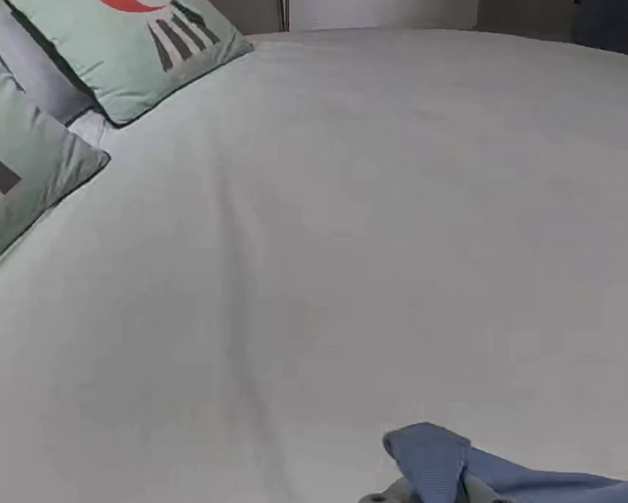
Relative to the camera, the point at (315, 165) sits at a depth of 39.6 cm.
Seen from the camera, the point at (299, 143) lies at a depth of 44.0 cm.
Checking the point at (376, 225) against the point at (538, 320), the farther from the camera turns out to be the point at (376, 225).
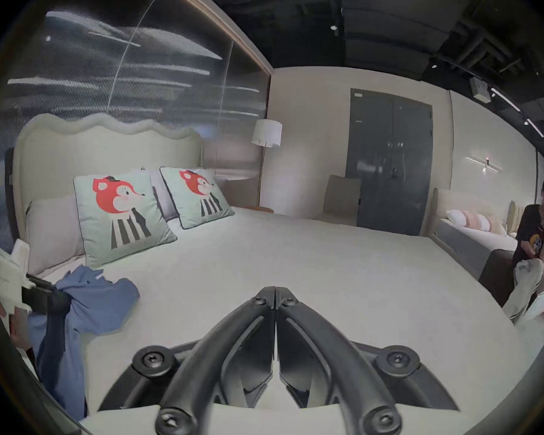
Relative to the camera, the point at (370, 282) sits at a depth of 49.8 cm.
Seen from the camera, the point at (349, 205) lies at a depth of 171.5 cm.
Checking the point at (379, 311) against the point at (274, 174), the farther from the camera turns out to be the point at (274, 174).
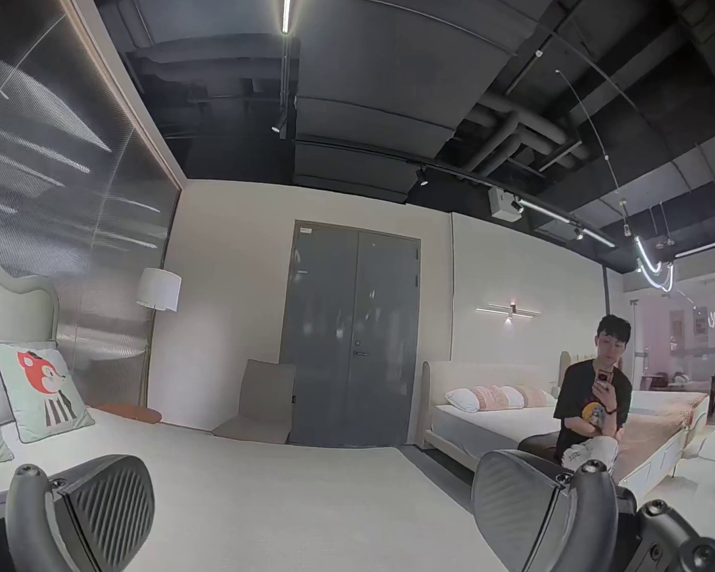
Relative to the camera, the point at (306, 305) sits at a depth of 288.2 cm.
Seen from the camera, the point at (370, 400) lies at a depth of 283.5 cm.
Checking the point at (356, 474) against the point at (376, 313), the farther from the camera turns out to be the point at (376, 313).
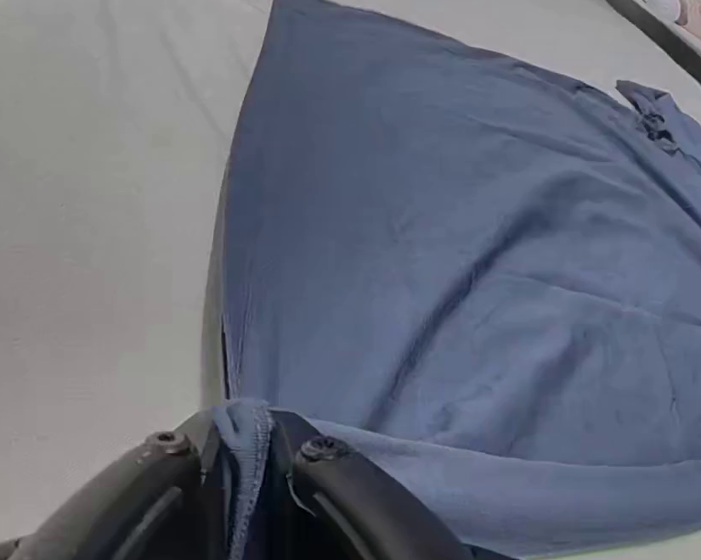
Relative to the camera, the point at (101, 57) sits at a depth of 26.1 cm.
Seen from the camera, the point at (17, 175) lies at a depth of 18.6 cm.
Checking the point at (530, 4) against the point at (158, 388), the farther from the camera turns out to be the point at (530, 4).
